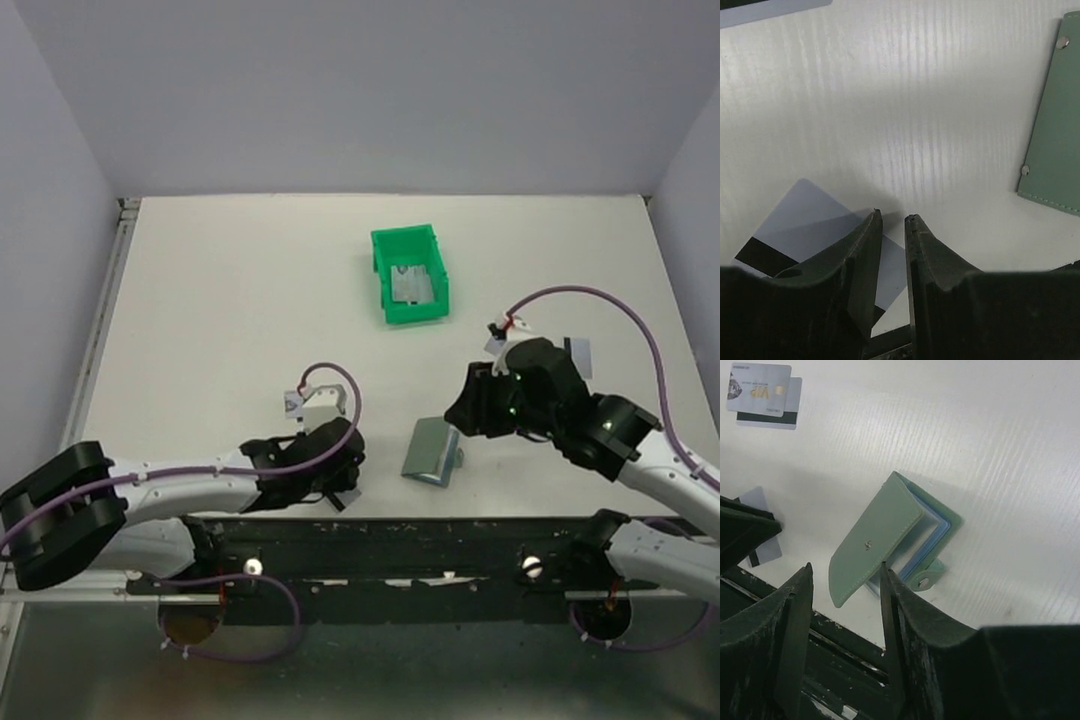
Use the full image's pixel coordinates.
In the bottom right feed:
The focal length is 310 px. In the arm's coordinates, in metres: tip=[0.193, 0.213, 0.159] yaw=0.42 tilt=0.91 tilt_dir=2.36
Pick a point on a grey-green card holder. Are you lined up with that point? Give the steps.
Grey-green card holder: pixel (876, 543)
Spot straight below the gripper: (916, 548)
Gap right in the picture ≈ -0.021 m
Gap up in the picture ≈ 0.007 m
Picture right, in the arm's axes = (cos(yaw), sin(yaw)) = (cos(0.42), sin(0.42)) = (0.913, 0.408)
Picture up, in the arm's axes = (-sin(yaw), cos(yaw)) = (-0.408, 0.913)
Move = gap right * picture right + gap up * picture up = -0.021 * (0.913, 0.408) + 0.007 * (-0.408, 0.913) = (-0.022, -0.002) m
Goal = tip + move = (0.193, 0.213) + (-0.022, -0.002) = (0.171, 0.211) m
Length of the move = sqrt((-0.022)^2 + (-0.002)^2) = 0.022 m
Lined up (within 0.02 m)? 0.022 >= 0.02, so no
